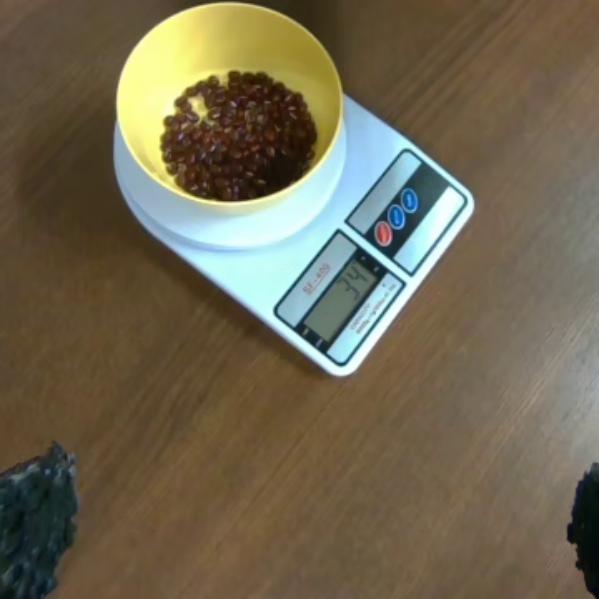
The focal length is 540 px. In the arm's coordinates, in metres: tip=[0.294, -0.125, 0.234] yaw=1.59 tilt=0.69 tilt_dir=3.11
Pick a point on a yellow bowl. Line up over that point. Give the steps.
Yellow bowl: pixel (217, 39)
Spot straight below the gripper: (314, 447)
Offset right in the picture ≈ -0.062 m
Offset up in the picture ≈ 0.232 m
Picture right, in the arm's axes = (cos(yaw), sin(yaw)) = (cos(1.59), sin(1.59)) = (-0.019, 1.000)
Picture up, in the arm's axes = (-sin(yaw), cos(yaw)) = (-1.000, -0.019)
Move = offset right · picture right + offset up · picture up = -0.062 · (-0.019, 1.000) + 0.232 · (-1.000, -0.019) = (-0.231, -0.066) m
New position = tip + move = (0.294, -0.125) + (-0.231, -0.066) = (0.063, -0.191) m
Length of the move = √((-0.231)² + (-0.066)²) = 0.240 m
Lined up before the move (within 0.02 m)? 0.240 ≥ 0.02, so no
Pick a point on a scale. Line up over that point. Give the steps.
Scale: pixel (323, 260)
Spot straight below the gripper: (314, 447)
Offset right in the picture ≈ 0.004 m
Offset up in the picture ≈ 0.113 m
Picture right, in the arm's axes = (cos(yaw), sin(yaw)) = (cos(1.59), sin(1.59)) = (-0.019, 1.000)
Picture up, in the arm's axes = (-sin(yaw), cos(yaw)) = (-1.000, -0.019)
Move = offset right · picture right + offset up · picture up = 0.004 · (-0.019, 1.000) + 0.113 · (-1.000, -0.019) = (-0.113, 0.002) m
New position = tip + move = (0.294, -0.125) + (-0.113, 0.002) = (0.181, -0.123) m
Length of the move = √((-0.113)² + 0.002²) = 0.113 m
Lined up before the move (within 0.02 m)? 0.113 ≥ 0.02, so no
